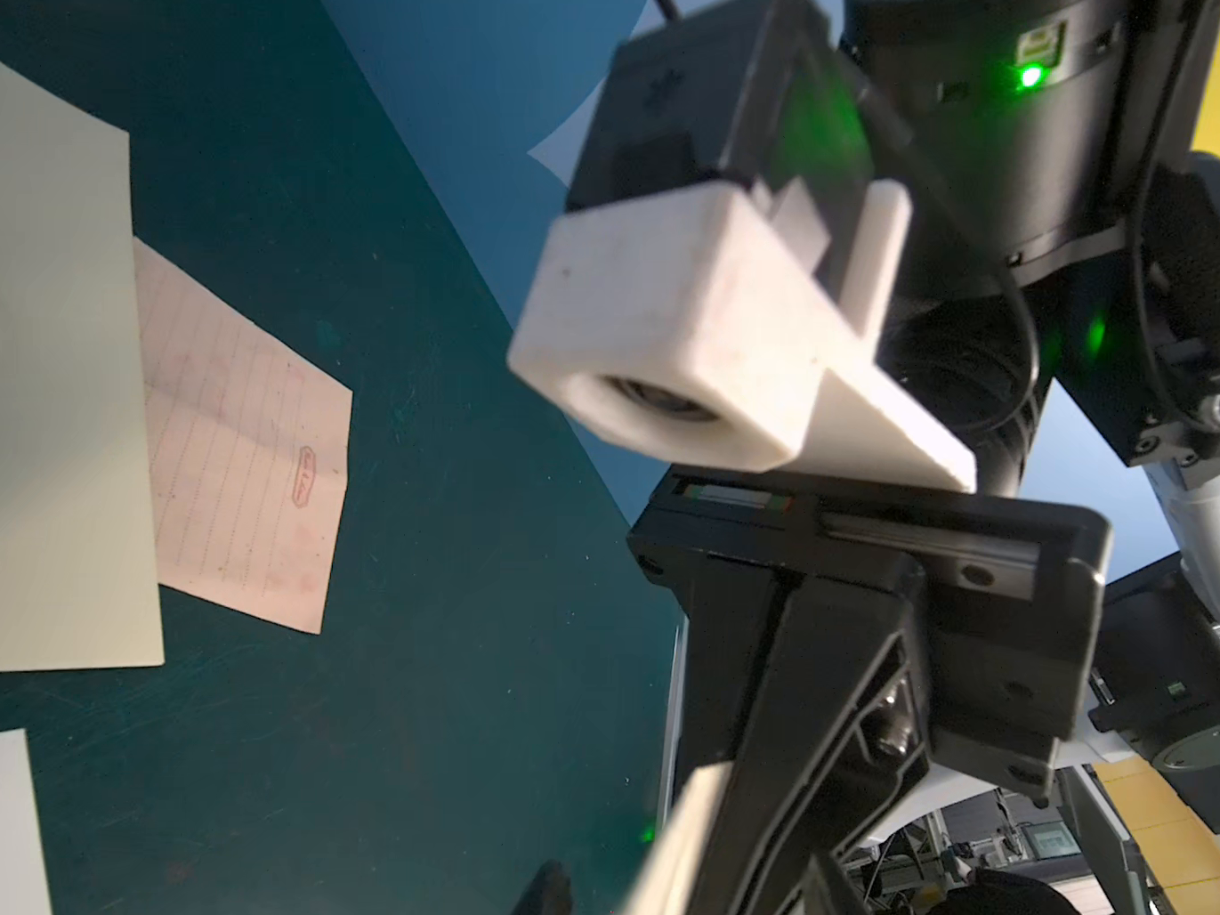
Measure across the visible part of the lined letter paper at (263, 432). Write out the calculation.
Actual span ≈ 9.1 cm
Endpoints: (147, 441), (349, 427)
Span in pixels = √((349 - 147)² + (441 - 427)²) = 202 px
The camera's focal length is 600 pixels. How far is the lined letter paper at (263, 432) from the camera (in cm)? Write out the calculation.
Depth = focal length · actual span / span in pixels = 600 · 9.1 / 202 = 27.0 cm
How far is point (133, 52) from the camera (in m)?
0.274
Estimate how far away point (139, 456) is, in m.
0.218
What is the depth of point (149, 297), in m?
0.242
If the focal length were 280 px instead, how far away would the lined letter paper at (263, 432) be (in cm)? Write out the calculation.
Depth = focal length · actual span / span in pixels = 280 · 9.1 / 202 = 12.6 cm
